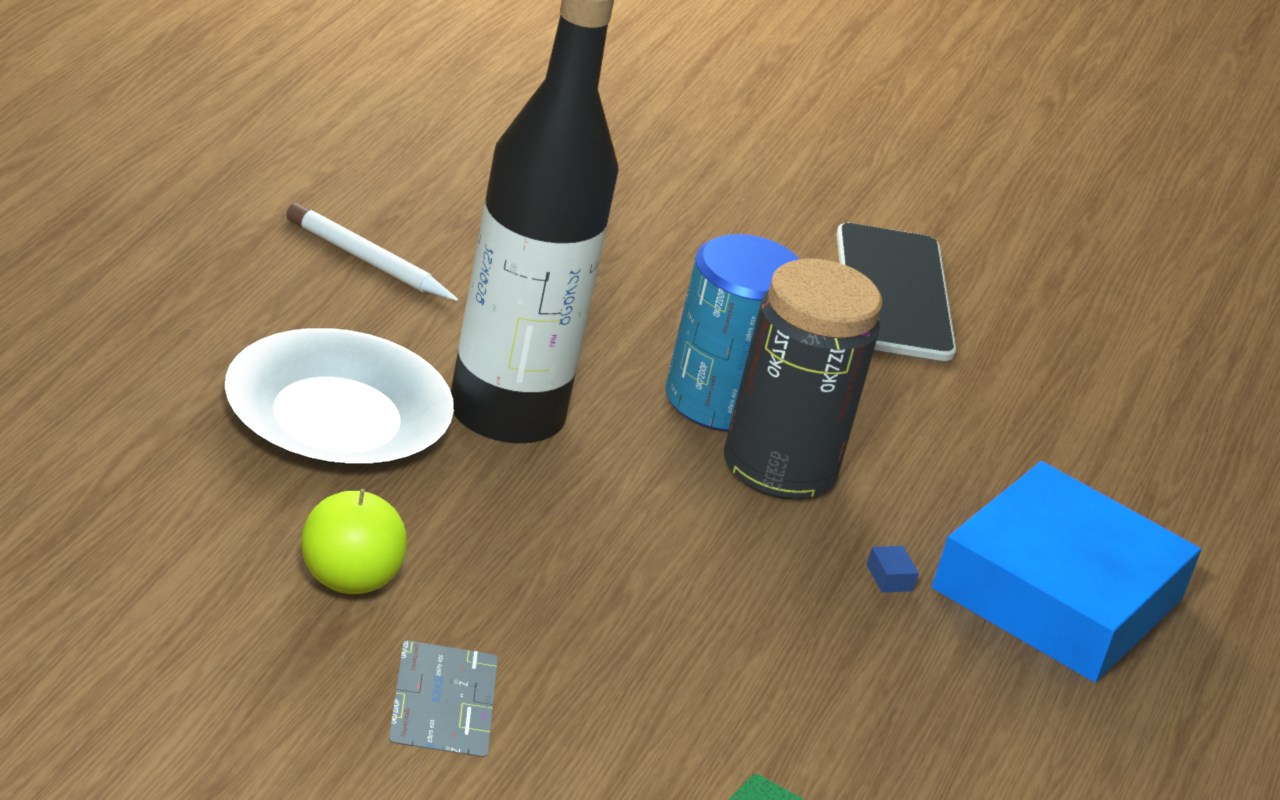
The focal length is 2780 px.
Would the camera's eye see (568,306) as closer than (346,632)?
No

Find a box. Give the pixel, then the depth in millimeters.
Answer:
[1066, 570], 1675 millimeters

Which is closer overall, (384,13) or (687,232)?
(687,232)

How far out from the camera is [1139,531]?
1.724 meters

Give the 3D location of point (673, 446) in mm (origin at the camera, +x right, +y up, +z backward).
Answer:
(21, -30, -1777)

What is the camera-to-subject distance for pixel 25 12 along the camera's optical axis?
6.827 feet

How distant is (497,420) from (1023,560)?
0.337 m

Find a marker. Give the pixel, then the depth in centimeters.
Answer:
[366, 250], 187.9 centimeters

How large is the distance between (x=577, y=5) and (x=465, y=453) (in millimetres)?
300

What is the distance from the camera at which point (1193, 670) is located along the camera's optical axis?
1687 millimetres

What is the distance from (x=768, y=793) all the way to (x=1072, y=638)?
0.270m

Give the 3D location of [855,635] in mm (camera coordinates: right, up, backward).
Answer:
(128, -140, -1653)

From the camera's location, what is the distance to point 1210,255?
2116 millimetres

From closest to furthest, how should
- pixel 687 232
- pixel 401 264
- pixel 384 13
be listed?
1. pixel 401 264
2. pixel 687 232
3. pixel 384 13

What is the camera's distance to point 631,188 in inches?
80.13

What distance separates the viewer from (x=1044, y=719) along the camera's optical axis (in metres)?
1.622

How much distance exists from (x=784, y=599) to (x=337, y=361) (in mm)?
330

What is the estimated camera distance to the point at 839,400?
170.9cm

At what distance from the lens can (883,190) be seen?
6.902ft
